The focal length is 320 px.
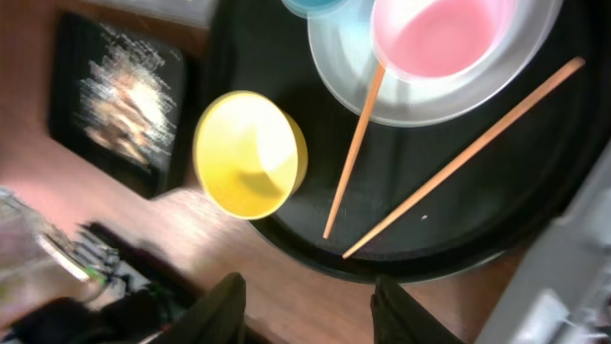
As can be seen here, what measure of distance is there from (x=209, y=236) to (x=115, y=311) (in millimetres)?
134

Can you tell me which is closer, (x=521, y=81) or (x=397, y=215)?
(x=521, y=81)

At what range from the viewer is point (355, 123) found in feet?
1.002

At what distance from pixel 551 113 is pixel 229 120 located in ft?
0.912

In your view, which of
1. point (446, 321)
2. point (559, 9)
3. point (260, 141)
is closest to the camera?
point (559, 9)

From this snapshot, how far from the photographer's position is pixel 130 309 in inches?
15.22

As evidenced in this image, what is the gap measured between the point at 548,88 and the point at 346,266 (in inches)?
8.80

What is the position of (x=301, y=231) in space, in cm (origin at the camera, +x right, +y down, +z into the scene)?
(-0.5, 6.4, 34.5)

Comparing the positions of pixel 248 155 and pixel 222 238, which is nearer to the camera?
pixel 248 155

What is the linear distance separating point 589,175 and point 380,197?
0.497ft

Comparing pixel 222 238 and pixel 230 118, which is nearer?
pixel 230 118

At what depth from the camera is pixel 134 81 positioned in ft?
1.427

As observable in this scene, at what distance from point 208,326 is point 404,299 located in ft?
0.146

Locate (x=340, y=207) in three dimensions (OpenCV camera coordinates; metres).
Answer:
(0.035, 0.035, 0.321)

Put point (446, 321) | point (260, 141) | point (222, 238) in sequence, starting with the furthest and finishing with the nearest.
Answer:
point (222, 238) → point (260, 141) → point (446, 321)

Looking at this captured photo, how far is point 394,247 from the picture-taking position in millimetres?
300

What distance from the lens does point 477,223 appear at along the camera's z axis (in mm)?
266

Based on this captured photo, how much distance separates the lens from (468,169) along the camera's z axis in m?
0.265

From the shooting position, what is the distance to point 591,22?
0.715 ft

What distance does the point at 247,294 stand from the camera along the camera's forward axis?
1.301 feet

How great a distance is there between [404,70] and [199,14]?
0.939 feet

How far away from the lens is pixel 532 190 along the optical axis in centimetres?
24.5

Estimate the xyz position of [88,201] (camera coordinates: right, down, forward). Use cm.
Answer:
(-36.3, 4.9, 53.3)
